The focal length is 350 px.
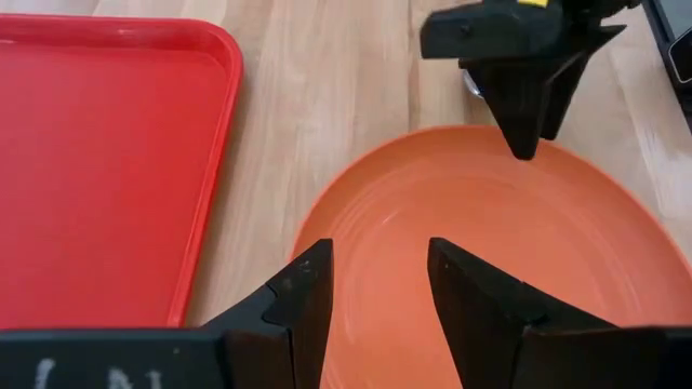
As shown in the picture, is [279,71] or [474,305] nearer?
[474,305]

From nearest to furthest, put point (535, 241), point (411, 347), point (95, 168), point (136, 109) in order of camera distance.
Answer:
point (411, 347) < point (535, 241) < point (95, 168) < point (136, 109)

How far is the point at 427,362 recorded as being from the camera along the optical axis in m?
0.23

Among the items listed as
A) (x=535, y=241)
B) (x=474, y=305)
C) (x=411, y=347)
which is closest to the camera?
(x=474, y=305)

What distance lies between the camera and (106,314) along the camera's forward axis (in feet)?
0.81

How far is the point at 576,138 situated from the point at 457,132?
11.3 centimetres

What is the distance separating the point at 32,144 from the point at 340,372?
32.8 cm

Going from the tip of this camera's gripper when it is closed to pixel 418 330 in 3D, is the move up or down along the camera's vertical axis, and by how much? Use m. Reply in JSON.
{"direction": "down", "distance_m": 0.072}

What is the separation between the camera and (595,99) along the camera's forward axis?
1.022ft

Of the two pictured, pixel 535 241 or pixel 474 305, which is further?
pixel 535 241

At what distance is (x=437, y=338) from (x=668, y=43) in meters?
0.36

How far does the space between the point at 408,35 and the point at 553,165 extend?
0.19 meters

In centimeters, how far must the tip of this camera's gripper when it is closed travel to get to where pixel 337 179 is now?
15.4

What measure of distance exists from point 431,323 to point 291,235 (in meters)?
0.12

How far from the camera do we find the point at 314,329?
7.6 centimetres

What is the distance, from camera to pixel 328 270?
8.9 cm

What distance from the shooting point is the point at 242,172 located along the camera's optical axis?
0.29m

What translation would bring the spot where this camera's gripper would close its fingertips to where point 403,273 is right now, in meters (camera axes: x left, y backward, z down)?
(-0.030, -0.146, 0.036)

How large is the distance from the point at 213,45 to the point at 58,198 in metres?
0.19

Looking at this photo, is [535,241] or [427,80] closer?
[535,241]

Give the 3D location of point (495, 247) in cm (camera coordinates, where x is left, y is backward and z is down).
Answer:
(-10.9, -25.8, 3.7)

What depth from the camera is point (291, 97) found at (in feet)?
1.05

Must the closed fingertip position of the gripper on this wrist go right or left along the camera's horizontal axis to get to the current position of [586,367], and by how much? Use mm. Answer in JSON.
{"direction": "right", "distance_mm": 21}

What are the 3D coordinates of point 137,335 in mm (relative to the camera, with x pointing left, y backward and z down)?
(21, -35, 14)

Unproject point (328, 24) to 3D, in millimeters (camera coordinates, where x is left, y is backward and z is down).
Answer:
(21, -358, -178)

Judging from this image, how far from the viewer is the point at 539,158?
26.7 cm

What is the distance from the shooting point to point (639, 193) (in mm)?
276
